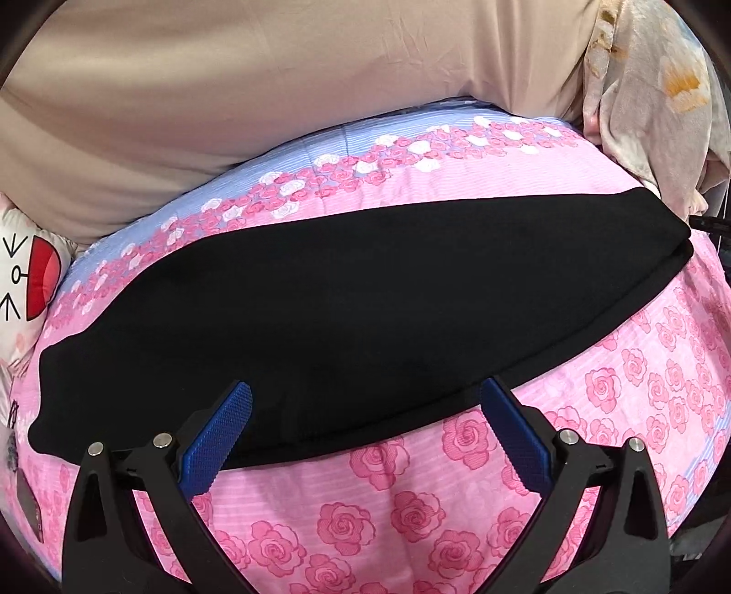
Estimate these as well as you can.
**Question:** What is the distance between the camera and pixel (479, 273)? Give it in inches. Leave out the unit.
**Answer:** 8.0

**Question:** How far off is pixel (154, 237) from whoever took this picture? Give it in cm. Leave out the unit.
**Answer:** 36.0

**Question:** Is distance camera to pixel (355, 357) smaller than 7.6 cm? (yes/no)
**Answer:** No

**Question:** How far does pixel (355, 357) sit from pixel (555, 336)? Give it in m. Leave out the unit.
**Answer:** 0.141

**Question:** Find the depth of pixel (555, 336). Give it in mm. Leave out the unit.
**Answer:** 163

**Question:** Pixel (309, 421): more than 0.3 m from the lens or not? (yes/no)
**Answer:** No

